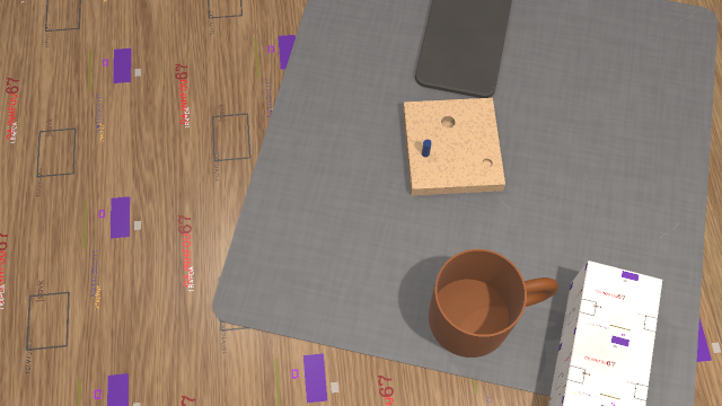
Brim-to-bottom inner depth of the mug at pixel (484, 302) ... 66 mm
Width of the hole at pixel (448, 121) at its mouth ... 13 mm
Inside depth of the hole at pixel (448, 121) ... 9 mm
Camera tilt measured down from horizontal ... 66°
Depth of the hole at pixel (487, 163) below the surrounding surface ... 4 mm
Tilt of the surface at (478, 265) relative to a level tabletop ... 90°
